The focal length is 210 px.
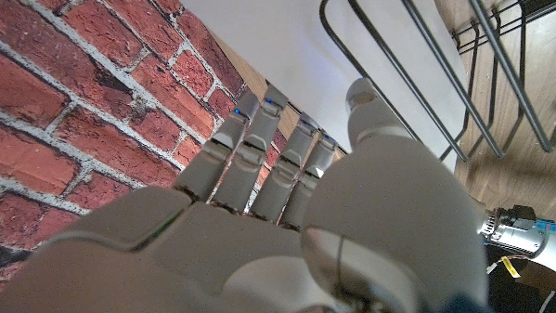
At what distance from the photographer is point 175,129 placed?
44.4 cm

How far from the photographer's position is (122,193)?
0.376m

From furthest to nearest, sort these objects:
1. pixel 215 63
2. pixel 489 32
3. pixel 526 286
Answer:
pixel 526 286, pixel 215 63, pixel 489 32

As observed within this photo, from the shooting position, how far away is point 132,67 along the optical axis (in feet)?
1.271

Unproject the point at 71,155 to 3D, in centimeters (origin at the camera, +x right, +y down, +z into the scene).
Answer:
(-31.7, -0.1, 33.2)

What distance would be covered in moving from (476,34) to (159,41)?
495 millimetres

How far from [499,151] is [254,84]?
19.27 inches

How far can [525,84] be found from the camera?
10.82 inches

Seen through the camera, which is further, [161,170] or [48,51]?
[161,170]

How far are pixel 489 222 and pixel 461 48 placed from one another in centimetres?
28.3

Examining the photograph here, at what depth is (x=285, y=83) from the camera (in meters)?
0.126

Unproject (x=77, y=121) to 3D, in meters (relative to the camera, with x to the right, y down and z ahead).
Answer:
(-0.313, -0.050, 0.340)

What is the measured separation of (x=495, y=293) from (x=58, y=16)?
1372 millimetres

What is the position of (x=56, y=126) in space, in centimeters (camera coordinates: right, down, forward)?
(-32.7, -4.0, 32.2)

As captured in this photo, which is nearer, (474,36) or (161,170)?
(474,36)

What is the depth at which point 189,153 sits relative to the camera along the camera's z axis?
467mm

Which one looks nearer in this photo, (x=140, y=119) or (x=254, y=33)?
(x=254, y=33)

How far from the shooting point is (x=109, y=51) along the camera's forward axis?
0.364m

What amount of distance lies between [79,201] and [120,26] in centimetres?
27.3

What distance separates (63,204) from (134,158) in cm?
11.1

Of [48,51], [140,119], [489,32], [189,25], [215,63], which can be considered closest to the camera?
[489,32]

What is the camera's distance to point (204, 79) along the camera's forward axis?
48.3cm

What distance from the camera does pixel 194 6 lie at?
110 mm
